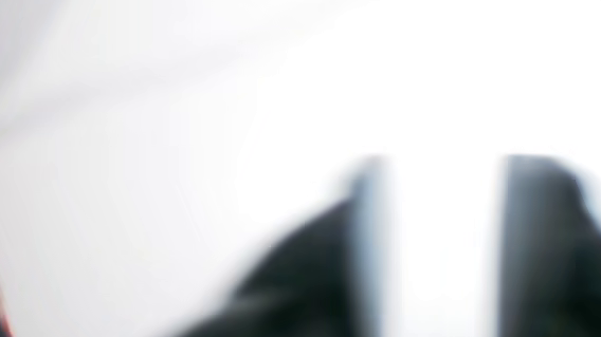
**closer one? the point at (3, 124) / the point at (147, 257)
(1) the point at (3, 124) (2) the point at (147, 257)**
2

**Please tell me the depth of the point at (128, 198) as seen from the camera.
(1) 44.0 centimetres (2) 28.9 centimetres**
1

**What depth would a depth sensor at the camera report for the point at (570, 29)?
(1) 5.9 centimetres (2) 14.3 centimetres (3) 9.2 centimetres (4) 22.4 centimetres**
4

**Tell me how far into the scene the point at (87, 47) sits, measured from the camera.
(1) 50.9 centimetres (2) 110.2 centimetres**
1

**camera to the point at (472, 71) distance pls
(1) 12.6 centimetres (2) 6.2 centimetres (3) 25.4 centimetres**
3

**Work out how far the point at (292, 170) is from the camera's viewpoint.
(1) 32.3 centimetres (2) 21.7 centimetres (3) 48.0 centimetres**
1

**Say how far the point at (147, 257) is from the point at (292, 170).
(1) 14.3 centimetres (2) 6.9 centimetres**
1

